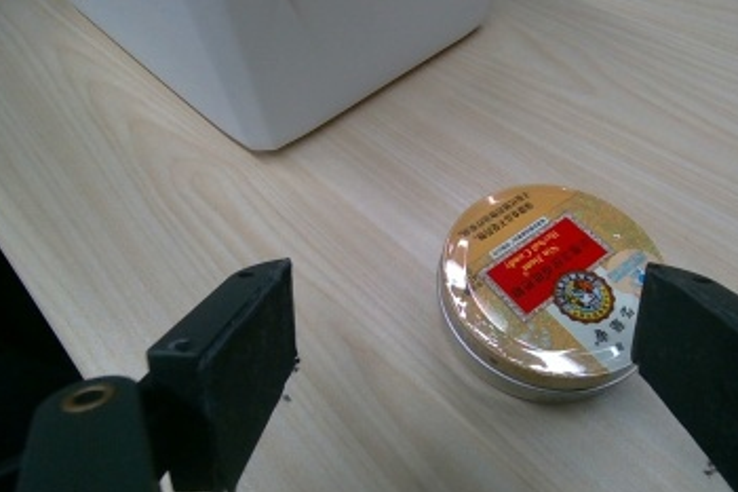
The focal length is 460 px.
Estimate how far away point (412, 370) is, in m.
0.150
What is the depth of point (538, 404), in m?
0.144
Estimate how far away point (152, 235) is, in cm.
17.9
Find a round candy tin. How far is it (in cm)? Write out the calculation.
Pixel: (549, 254)
Opposite edges: (518, 396), (566, 189)
Apparent span = √((566 - 518)² + (396 - 189)²) = 212 px
Physical span ≈ 7.3 cm
Depth = focal length × physical span / apparent span = 460 × 7.3 / 212 = 15.8 cm
